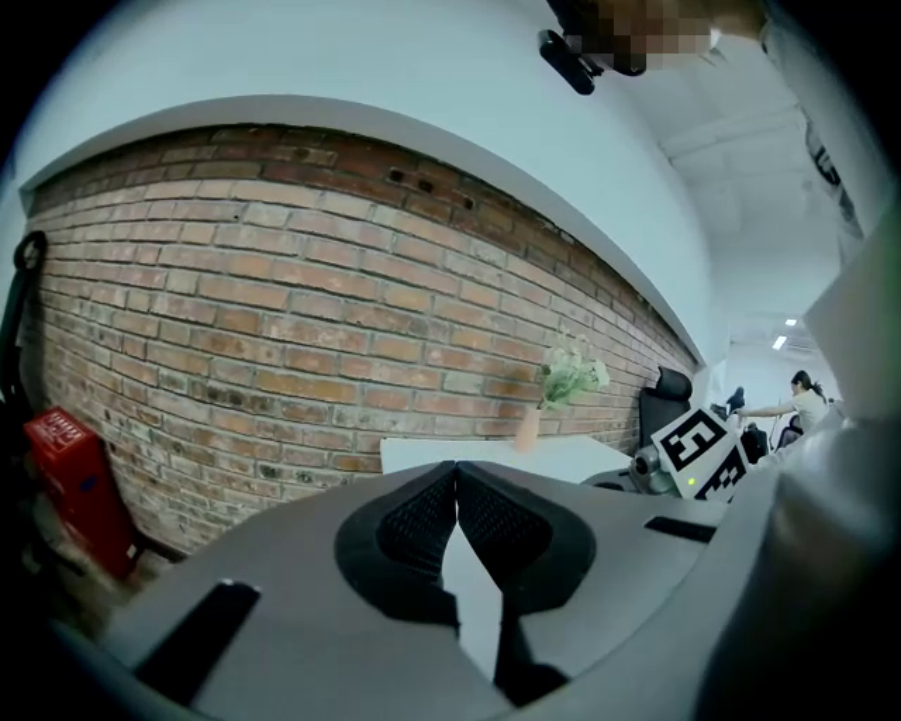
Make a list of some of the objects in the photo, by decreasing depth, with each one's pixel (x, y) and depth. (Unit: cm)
- pink vase: [525, 438], 54.5 cm
- white flower bouquet: [569, 369], 50.2 cm

